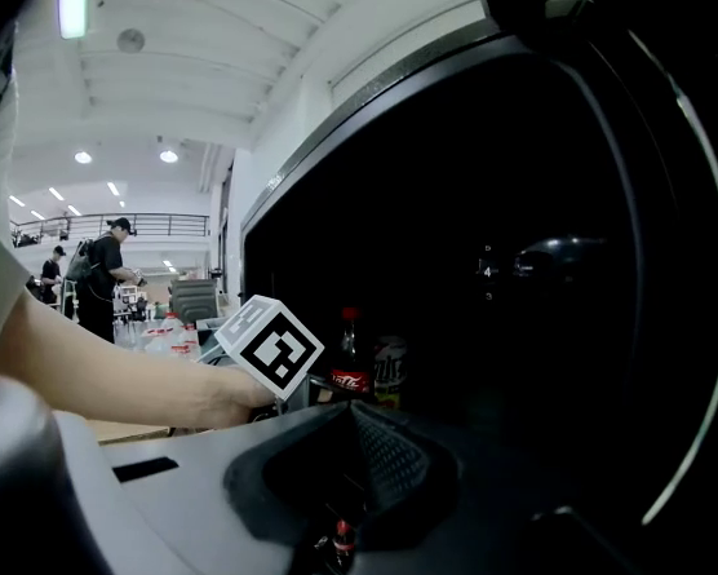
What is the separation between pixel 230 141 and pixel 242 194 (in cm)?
61.5

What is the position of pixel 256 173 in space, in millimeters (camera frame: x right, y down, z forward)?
(-984, -1124, 1639)

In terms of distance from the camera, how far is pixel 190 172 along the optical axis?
4.509 meters

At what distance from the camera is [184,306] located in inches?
59.08

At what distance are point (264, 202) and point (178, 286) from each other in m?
2.109

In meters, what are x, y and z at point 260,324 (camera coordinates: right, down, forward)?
(-0.081, 0.030, 0.147)

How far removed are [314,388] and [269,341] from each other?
0.219 ft

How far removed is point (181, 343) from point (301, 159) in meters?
1.630

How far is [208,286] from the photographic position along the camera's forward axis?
1.716m

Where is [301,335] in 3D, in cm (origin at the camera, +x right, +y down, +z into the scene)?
(-5.3, 4.3, 17.0)

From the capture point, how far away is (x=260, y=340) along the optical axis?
14.5cm

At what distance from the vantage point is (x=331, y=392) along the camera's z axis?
18.6 centimetres

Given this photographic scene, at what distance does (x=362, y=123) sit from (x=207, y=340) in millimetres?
899

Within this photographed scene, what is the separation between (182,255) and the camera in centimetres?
508.7

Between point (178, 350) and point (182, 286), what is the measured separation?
0.852 meters

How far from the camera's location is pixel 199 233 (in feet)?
17.004

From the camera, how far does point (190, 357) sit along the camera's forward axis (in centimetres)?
104.4

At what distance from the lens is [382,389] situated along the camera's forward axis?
0.287m
